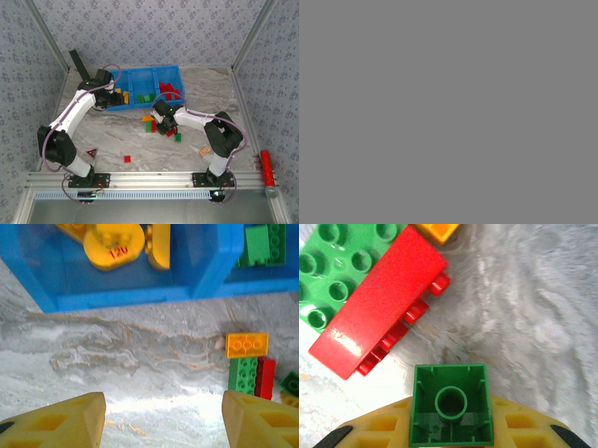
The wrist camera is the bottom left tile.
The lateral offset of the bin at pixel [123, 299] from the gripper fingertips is 3.8 cm left.
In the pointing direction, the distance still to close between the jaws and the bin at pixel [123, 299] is 11.3 cm.
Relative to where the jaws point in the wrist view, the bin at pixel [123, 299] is 1.6 cm up.
